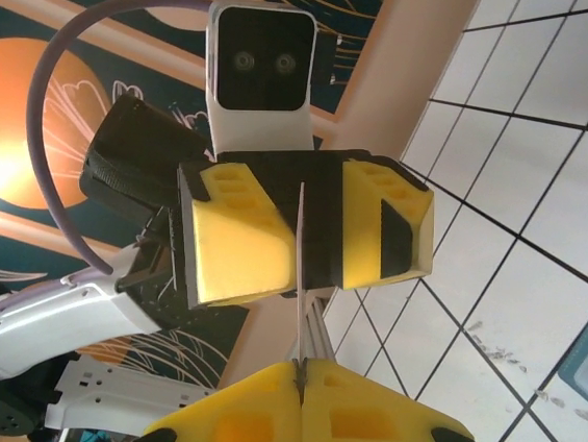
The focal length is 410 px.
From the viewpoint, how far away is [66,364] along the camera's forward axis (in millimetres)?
417

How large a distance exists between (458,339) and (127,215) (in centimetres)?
31.1

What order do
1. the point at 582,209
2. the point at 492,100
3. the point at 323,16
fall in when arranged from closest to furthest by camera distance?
1. the point at 582,209
2. the point at 492,100
3. the point at 323,16

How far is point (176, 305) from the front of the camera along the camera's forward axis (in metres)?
0.30

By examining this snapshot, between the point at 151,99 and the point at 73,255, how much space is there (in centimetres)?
30.5

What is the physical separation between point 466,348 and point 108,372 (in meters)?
0.36

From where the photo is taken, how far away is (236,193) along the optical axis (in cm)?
13.6

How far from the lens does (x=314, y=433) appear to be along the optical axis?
61 millimetres

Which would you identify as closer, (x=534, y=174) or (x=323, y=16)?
(x=534, y=174)

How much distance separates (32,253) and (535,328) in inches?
29.35

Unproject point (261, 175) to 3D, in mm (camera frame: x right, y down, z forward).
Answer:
(-14, -20, 184)

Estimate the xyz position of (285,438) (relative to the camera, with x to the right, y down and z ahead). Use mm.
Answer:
(-1, 32, 60)

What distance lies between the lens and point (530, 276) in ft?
1.09

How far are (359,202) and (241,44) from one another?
82mm

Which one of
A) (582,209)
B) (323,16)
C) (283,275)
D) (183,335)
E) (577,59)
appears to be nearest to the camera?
(283,275)

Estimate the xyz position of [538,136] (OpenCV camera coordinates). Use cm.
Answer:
(22.4, -7.8, 37.6)

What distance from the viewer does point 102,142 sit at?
0.23 metres

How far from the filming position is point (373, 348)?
0.53 metres

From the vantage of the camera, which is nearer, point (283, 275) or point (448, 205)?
point (283, 275)

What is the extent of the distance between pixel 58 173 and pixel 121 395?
0.40m

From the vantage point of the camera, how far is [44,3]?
57.3 cm

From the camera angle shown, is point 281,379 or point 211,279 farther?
point 211,279

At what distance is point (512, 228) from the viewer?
0.37 m
